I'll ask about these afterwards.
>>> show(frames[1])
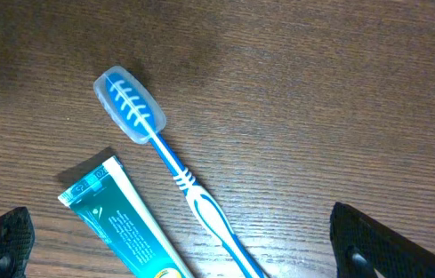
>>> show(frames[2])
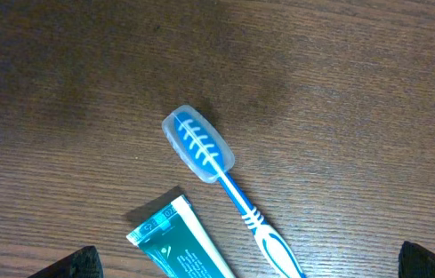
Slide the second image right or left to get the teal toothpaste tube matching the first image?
left
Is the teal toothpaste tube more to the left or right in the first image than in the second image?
left
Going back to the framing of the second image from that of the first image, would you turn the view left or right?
left
